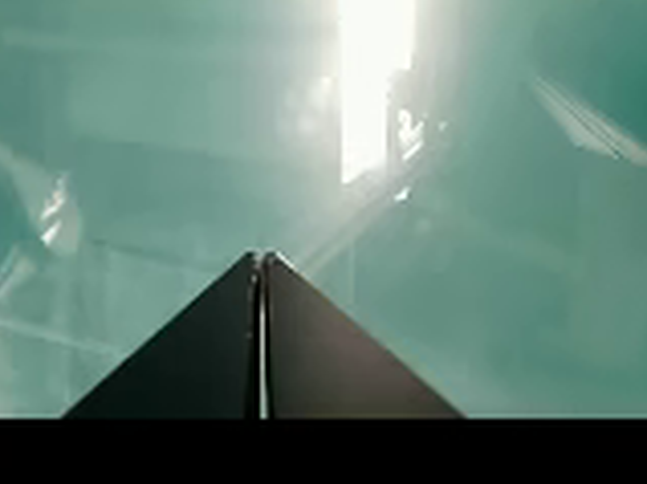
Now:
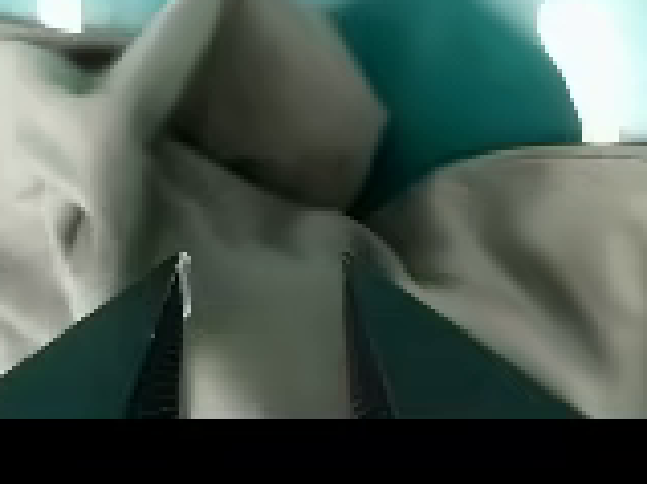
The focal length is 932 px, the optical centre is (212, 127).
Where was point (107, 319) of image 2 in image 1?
on the gripper
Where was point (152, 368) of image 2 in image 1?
on the gripper
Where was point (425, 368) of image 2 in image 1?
on the gripper
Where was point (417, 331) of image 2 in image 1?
on the gripper
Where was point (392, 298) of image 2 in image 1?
on the gripper
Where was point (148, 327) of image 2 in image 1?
on the gripper
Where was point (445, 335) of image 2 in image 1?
on the gripper
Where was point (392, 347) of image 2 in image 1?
on the gripper
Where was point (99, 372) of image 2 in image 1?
on the gripper
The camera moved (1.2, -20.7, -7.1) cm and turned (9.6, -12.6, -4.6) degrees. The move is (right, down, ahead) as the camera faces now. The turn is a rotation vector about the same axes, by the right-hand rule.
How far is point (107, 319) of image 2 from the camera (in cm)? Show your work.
Same point in image 1: it moves with the camera, so can't triangulate
Depth ≈ 16.2 cm
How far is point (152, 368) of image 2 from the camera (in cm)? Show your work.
Same point in image 1: it moves with the camera, so can't triangulate
Depth ≈ 16.4 cm
